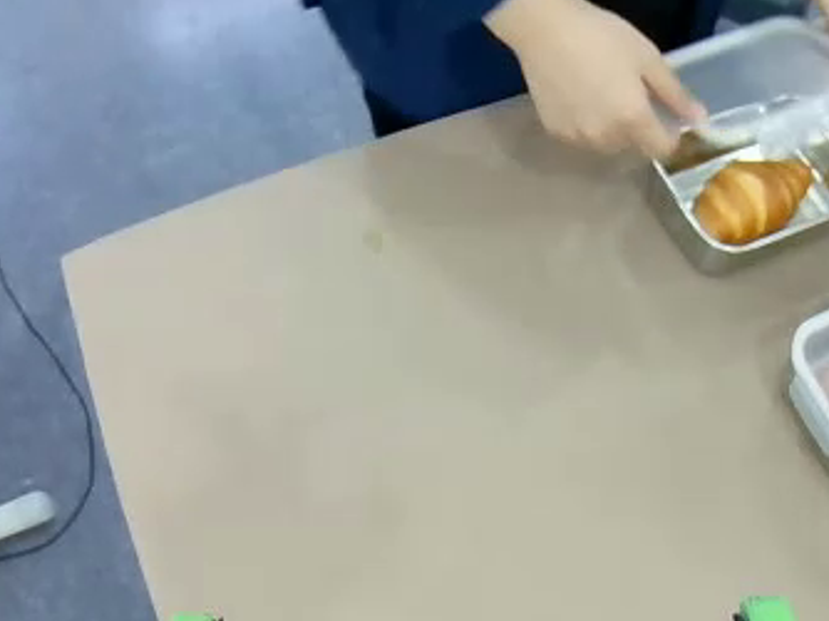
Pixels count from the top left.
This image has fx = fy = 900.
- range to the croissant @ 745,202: 0.716 metres
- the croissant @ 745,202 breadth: 0.069 metres
